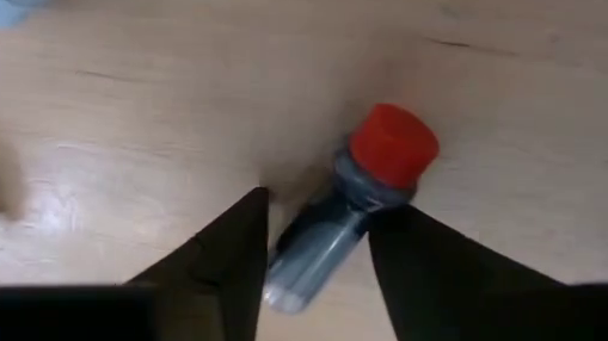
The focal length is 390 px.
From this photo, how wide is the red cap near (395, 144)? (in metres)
0.016 metres
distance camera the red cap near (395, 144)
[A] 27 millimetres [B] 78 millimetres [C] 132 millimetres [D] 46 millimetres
[B] 78 millimetres
